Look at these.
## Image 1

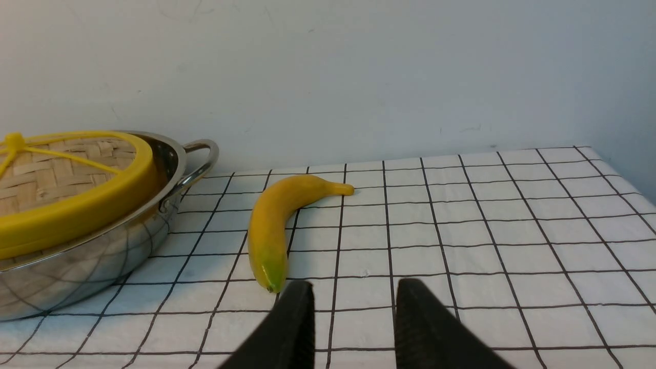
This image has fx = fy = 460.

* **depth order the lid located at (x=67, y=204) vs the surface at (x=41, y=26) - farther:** The surface at (x=41, y=26).
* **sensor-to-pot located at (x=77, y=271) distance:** 356 mm.
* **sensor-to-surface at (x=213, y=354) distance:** 315 mm.
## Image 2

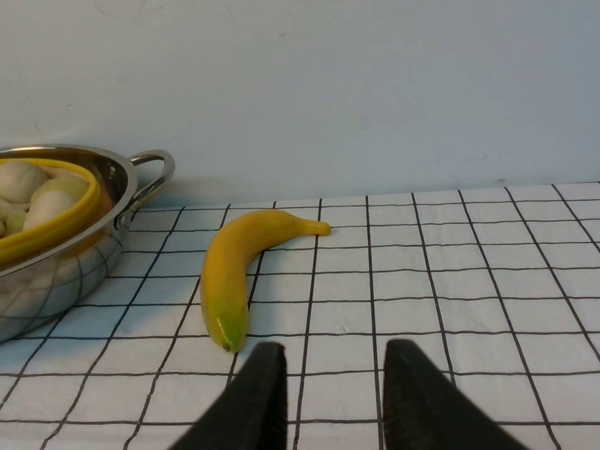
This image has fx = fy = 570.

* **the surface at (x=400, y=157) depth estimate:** 540 mm.
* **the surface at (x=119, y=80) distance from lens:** 527 mm.
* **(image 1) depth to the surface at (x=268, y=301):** 355 mm.
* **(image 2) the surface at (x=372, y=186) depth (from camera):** 559 mm.
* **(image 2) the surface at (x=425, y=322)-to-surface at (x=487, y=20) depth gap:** 98 mm.
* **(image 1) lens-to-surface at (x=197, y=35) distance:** 498 mm.
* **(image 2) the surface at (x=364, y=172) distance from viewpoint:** 551 mm.
